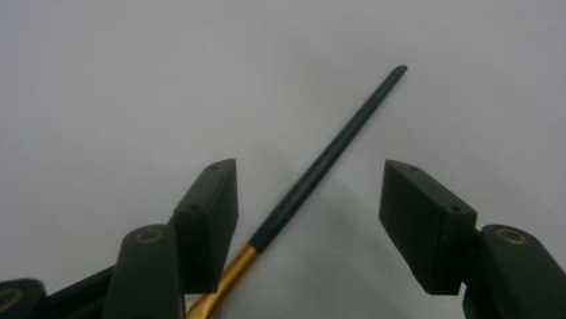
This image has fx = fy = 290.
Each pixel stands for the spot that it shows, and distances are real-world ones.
The spot at pixel (218, 158) and the spot at pixel (12, 24) are 0.125 m apart.
From the spot at pixel (384, 124) to the spot at pixel (495, 163) it is 0.053 m.
In the real scene, the spot at pixel (395, 74) and the spot at pixel (163, 172) are separated by 0.117 m, point to point.
The distance between the lens and the spot at pixel (218, 158) is 0.131 m.
Judging by eye, the spot at pixel (495, 163) is 0.132 m from the camera.
The camera's distance to the spot at pixel (16, 140) comes out to 0.131 m.
